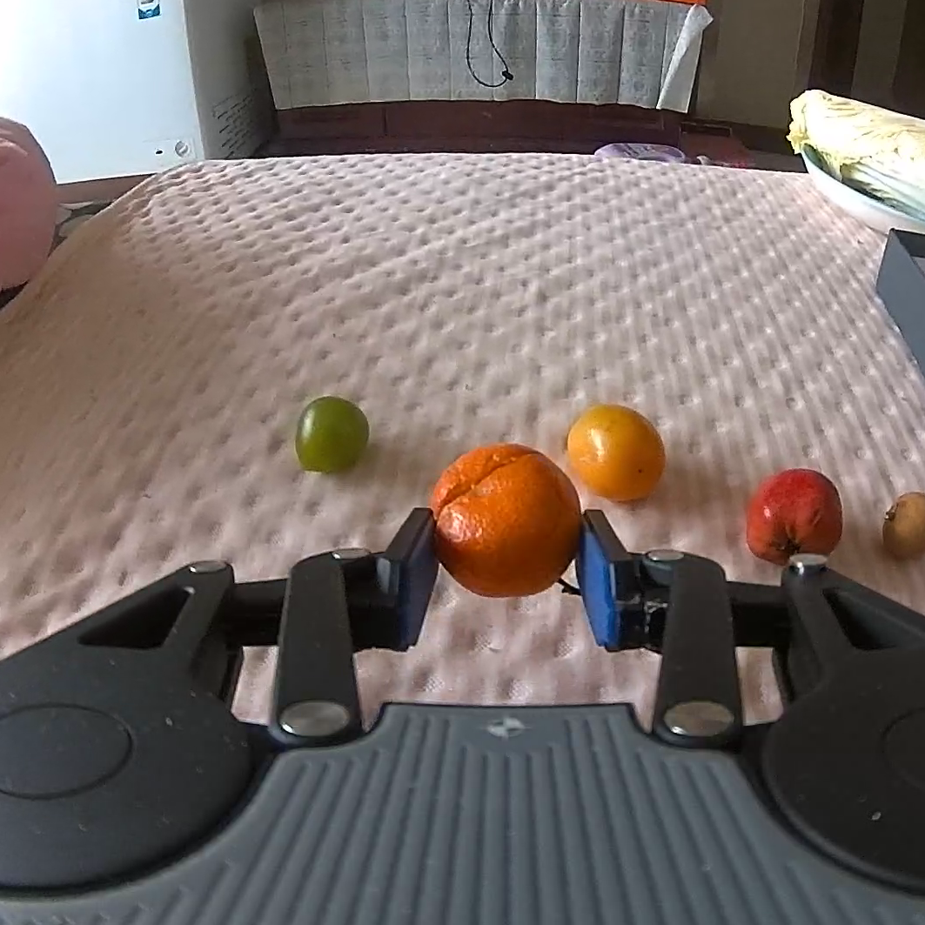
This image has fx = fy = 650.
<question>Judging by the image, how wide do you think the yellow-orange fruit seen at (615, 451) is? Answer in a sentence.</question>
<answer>The width across the yellow-orange fruit seen at (615, 451) works out to 0.037 meters.</answer>
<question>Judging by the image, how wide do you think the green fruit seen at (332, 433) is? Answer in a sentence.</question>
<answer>The width across the green fruit seen at (332, 433) works out to 0.028 meters.</answer>
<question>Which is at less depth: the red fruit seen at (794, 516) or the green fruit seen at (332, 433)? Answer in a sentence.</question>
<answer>Comparing the red fruit seen at (794, 516) and the green fruit seen at (332, 433), the smaller distance from the camera belongs to the red fruit.</answer>
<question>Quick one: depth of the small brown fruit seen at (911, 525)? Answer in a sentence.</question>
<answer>In this image, the depth of the small brown fruit seen at (911, 525) is roughly 0.198 meters.</answer>
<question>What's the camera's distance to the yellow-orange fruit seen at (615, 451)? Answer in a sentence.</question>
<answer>Along the camera's viewing axis, the yellow-orange fruit seen at (615, 451) is 0.222 meters out.</answer>
